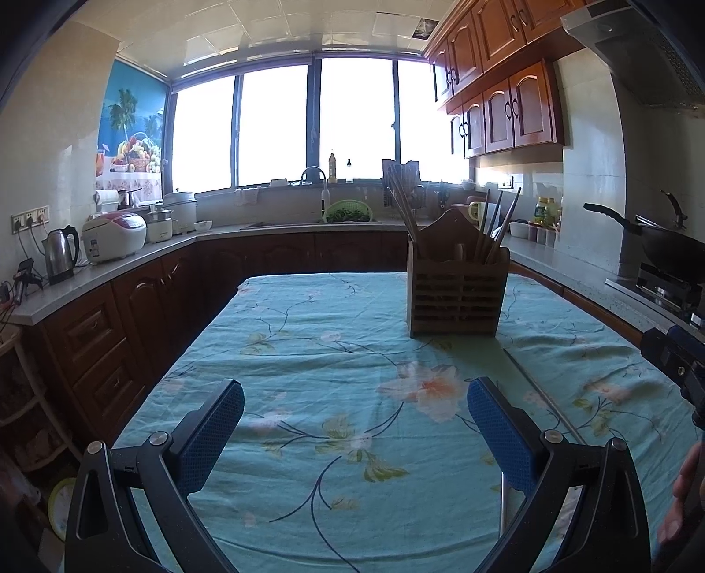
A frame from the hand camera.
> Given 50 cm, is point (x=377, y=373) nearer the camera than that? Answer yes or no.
yes
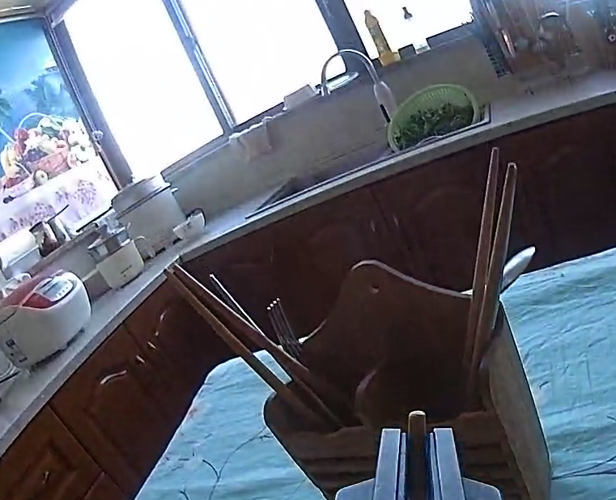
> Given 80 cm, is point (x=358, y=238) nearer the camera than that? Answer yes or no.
no
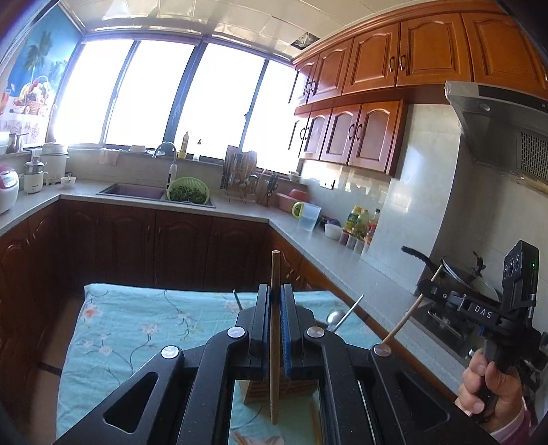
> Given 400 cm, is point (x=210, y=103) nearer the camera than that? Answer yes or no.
yes
